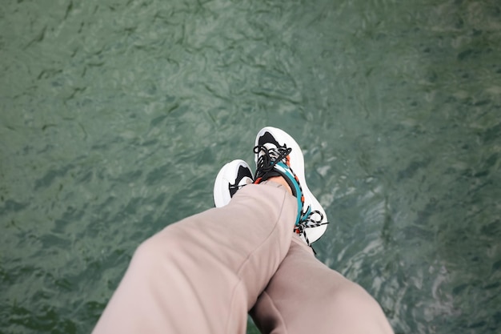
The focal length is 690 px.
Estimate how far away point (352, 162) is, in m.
1.567
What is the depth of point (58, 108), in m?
1.591
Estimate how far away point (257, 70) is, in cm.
163.3
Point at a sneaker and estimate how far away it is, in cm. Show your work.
Position in the image: (293, 171)
Endpoints: (263, 128), (319, 237)
Apparent size = sqrt((319 - 263)**2 + (237 - 128)**2) = 123 px
Physical size ~ 26.0 cm
Distance = focal length * physical size / apparent size = 690 * 26.0 / 123 = 145.9 cm
